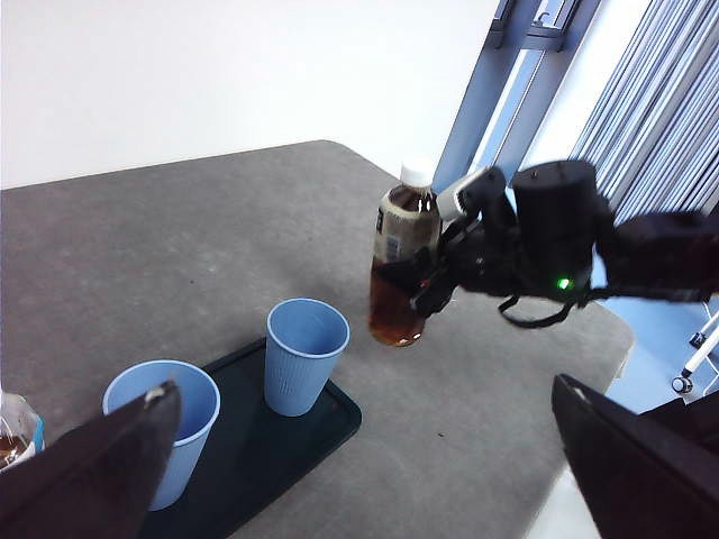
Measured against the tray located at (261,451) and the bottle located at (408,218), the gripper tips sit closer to the bottle.
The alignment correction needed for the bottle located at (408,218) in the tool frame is 3.8 cm right and 5.3 cm down.
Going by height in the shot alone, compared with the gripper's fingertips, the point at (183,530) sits lower.
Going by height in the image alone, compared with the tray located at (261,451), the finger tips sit higher.
